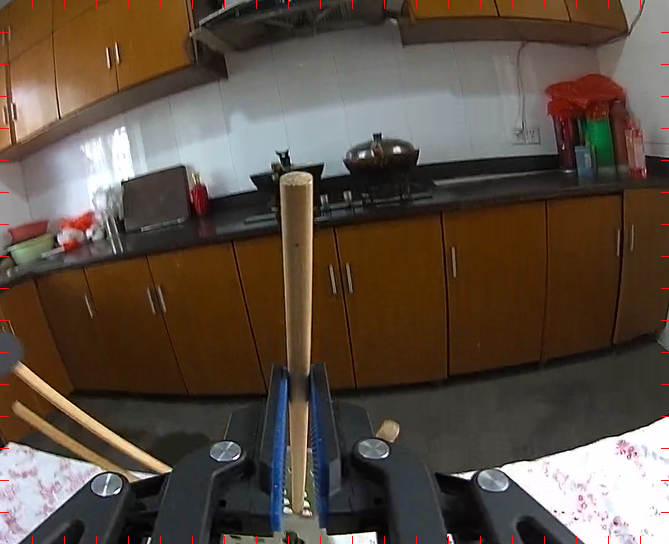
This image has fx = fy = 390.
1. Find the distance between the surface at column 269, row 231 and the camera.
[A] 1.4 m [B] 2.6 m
A
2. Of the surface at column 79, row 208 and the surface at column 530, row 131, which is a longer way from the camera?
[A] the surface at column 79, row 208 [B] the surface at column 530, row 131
A
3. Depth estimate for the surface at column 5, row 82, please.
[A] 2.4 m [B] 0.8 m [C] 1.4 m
C
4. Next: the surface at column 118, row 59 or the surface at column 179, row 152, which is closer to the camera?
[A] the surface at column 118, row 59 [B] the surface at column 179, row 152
A
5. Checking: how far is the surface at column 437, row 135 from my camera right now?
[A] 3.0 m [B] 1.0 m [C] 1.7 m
C
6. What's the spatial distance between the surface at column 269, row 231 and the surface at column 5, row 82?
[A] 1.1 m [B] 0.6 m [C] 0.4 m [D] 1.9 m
D
